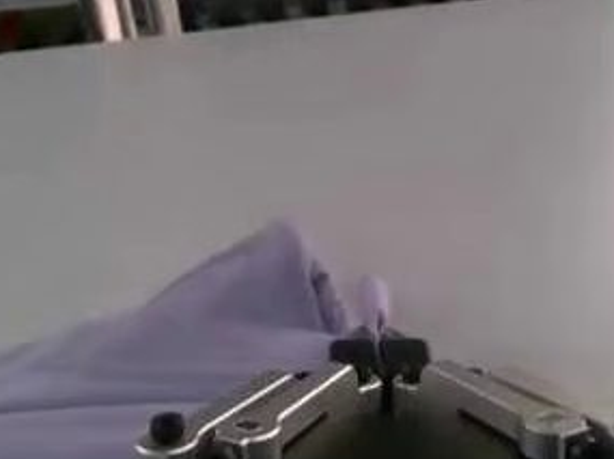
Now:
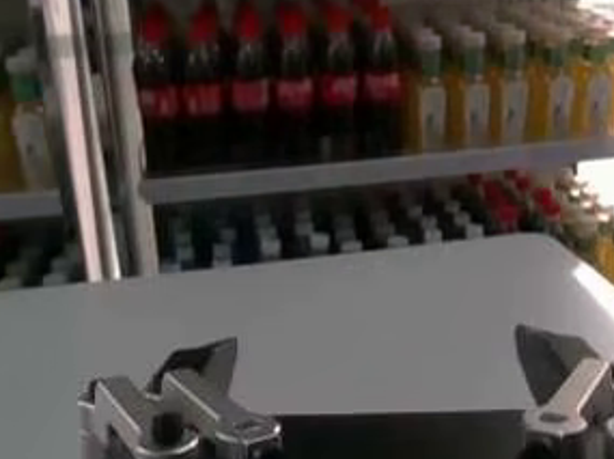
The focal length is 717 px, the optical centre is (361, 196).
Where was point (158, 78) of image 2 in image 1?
out of view
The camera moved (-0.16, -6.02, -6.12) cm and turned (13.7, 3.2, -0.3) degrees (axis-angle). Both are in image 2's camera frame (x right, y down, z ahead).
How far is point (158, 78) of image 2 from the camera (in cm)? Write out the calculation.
In image 1: out of view, so can't triangulate
Depth ≈ 107.5 cm
